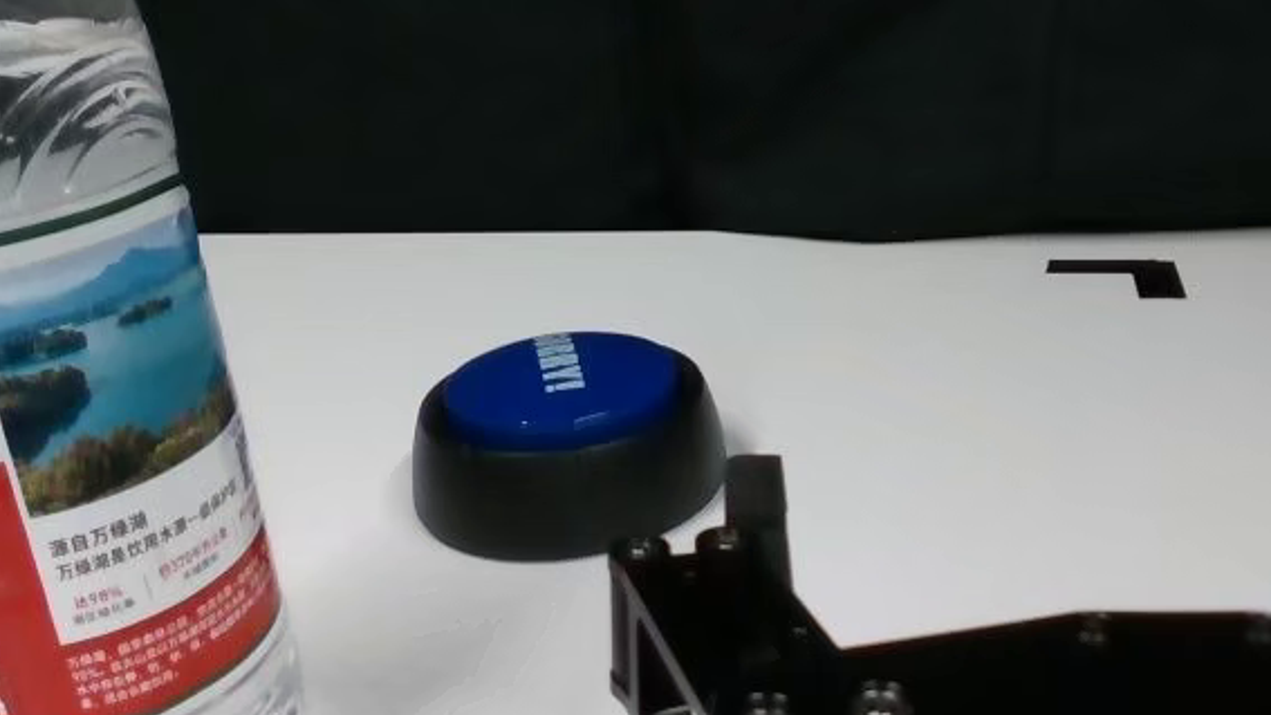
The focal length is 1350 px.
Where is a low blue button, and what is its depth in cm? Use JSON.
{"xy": [568, 388], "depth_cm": 35.5}
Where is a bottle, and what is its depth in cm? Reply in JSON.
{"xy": [140, 655], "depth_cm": 23.7}
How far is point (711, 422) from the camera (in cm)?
37.6
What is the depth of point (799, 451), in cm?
39.6
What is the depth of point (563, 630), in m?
0.317
